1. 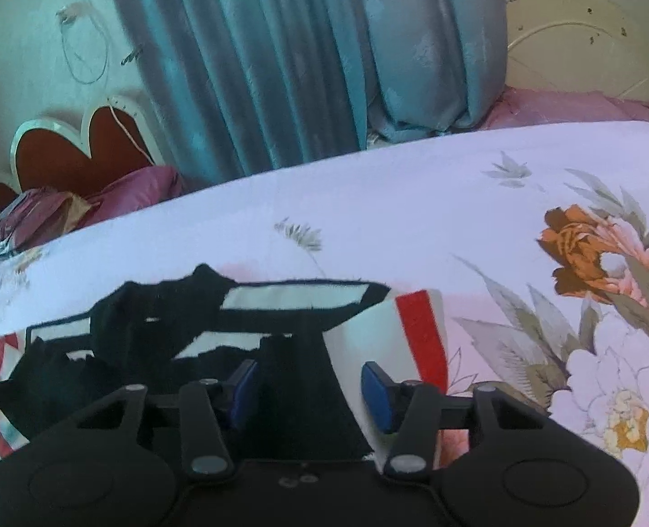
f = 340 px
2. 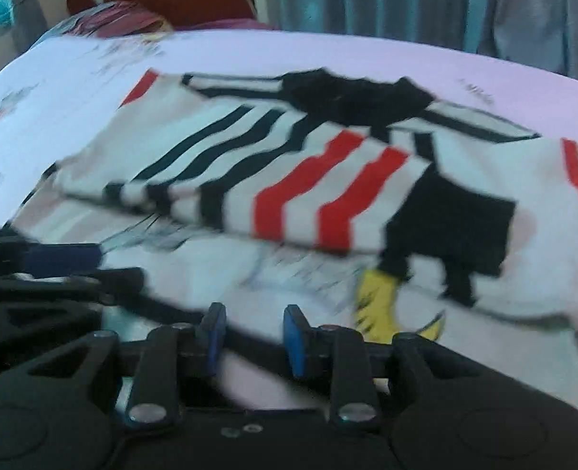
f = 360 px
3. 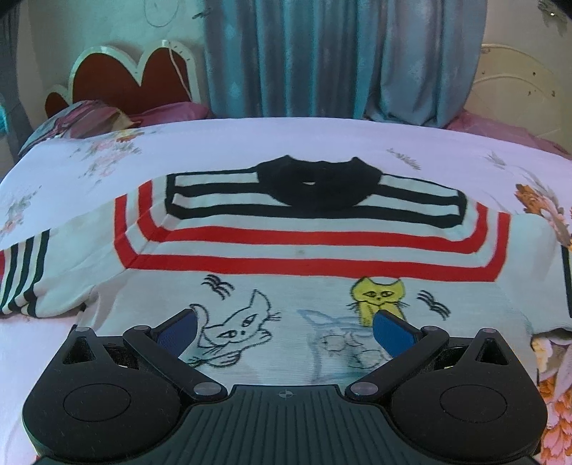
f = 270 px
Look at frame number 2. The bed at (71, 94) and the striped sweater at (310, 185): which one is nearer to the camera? The closer one is the striped sweater.
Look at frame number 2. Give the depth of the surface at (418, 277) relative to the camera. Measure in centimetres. The surface at (418, 277) sits about 18.3 cm away.
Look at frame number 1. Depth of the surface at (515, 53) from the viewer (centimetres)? 103.7 cm or so.
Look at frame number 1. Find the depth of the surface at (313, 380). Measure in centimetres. 16.8 cm from the camera.
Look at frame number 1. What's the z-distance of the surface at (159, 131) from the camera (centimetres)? It's roughly 130.6 cm from the lens.
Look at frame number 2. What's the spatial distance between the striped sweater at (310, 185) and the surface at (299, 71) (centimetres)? 21.3 cm
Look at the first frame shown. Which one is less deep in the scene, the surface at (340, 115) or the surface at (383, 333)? The surface at (383, 333) is closer.
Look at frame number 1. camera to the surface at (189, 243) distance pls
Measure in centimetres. Estimated at 33.1 cm.
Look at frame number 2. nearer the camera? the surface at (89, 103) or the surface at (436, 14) the surface at (89, 103)
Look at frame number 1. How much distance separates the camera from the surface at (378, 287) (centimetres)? The surface at (378, 287) sits about 22.3 cm away.
